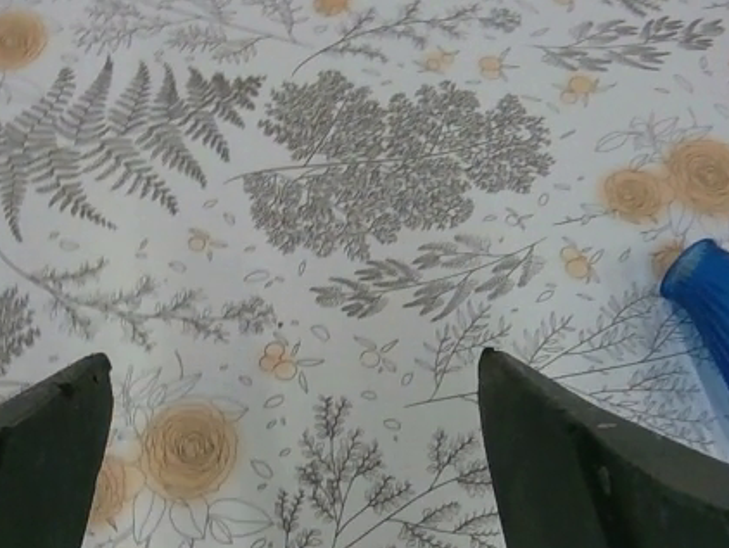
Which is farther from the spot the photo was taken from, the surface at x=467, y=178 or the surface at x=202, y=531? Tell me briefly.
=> The surface at x=467, y=178.
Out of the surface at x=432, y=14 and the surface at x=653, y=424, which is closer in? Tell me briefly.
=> Closer: the surface at x=653, y=424
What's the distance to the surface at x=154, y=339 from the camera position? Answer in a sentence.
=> That's 286 millimeters.
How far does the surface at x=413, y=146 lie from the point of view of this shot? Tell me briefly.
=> Somewhere near 339 millimeters.
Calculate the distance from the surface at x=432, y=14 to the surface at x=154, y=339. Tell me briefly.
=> About 230 millimeters.
